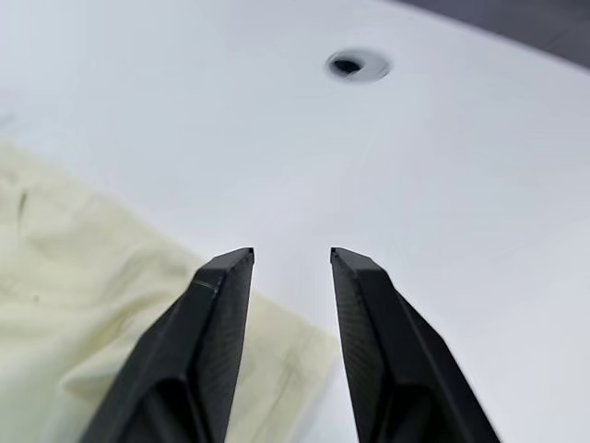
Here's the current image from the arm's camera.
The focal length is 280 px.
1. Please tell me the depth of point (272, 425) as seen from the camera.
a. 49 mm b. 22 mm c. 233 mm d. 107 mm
d.
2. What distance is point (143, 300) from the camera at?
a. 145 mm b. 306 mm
a.
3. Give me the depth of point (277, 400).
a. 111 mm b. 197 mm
a.
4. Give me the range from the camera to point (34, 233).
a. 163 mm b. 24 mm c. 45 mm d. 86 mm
a.
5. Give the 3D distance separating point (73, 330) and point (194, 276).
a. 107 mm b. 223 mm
a.
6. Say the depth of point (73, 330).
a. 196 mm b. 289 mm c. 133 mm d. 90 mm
c.
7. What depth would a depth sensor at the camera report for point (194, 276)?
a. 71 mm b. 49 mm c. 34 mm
a.
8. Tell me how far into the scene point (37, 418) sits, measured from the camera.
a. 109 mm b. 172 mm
a.
